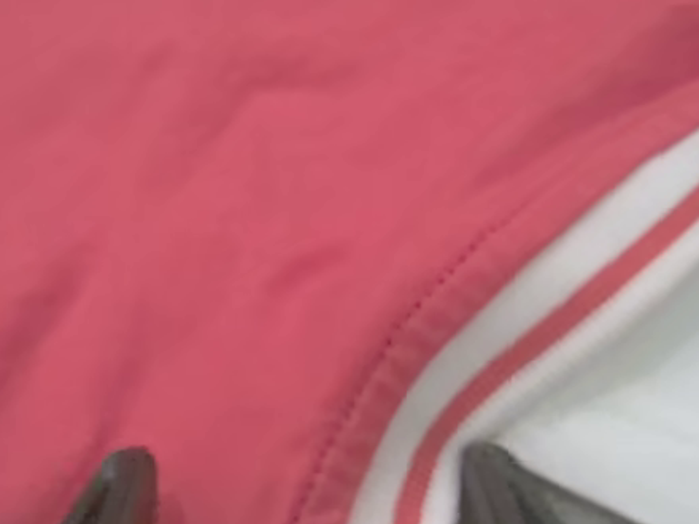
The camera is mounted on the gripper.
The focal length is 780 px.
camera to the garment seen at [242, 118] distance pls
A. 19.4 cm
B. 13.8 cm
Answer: B
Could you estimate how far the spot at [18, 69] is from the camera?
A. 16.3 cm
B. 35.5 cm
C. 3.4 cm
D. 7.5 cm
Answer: A
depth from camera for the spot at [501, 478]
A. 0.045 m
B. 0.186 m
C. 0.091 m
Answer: C
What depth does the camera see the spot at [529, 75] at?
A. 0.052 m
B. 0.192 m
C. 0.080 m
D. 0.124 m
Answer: D
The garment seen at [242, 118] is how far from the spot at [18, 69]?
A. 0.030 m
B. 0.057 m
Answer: B
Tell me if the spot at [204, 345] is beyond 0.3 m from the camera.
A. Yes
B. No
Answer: B
